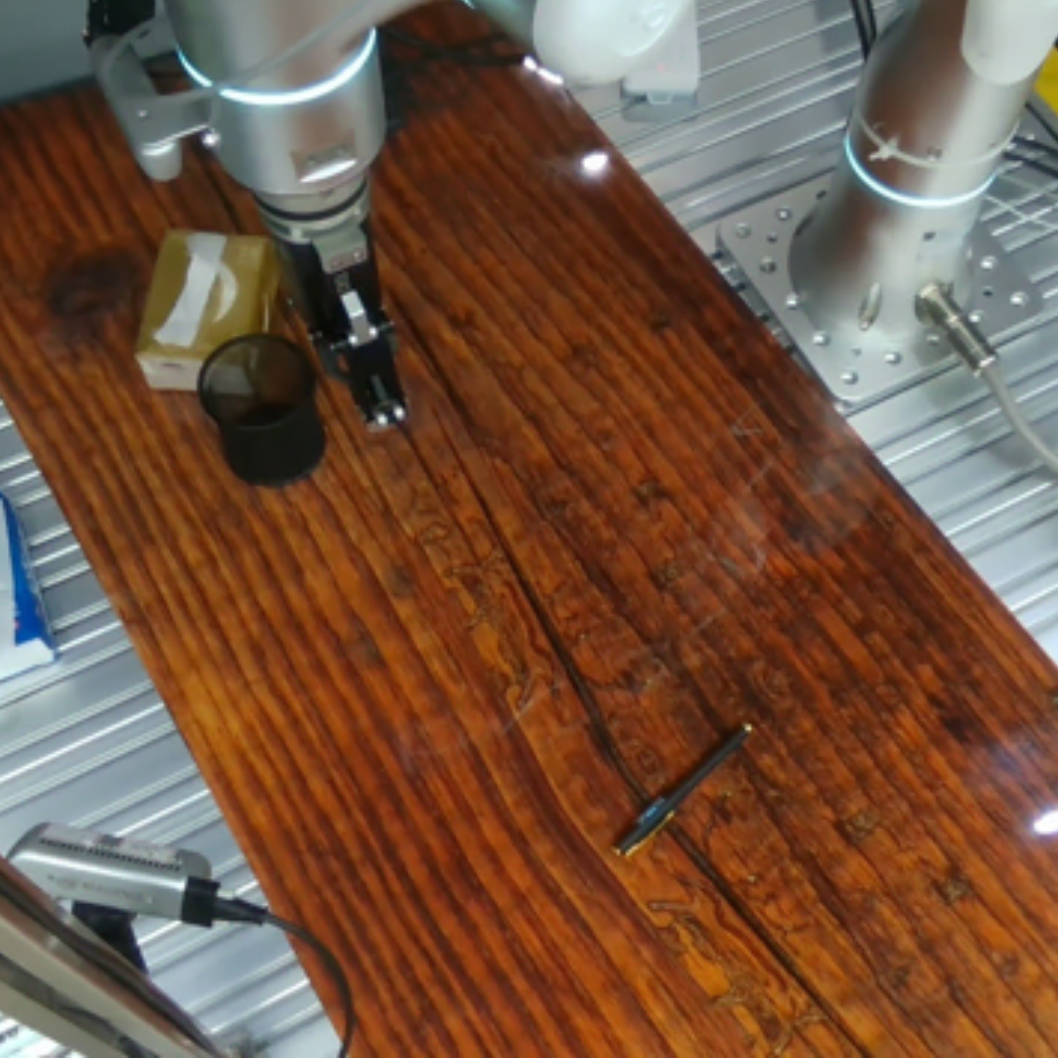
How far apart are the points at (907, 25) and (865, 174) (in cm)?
13.6
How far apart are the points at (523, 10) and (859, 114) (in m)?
0.513
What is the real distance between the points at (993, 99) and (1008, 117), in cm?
3.5
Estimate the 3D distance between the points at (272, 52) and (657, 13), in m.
0.183
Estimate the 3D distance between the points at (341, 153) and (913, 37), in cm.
46.2
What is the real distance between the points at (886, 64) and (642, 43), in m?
0.423
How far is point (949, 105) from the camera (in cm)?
98.8
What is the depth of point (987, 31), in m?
0.912
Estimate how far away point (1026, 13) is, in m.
0.900
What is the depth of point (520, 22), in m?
0.634
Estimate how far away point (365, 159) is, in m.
0.747
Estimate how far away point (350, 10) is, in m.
0.662
